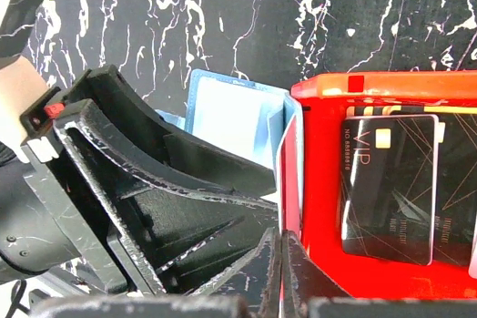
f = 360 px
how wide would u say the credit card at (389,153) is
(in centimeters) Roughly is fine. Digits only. 5
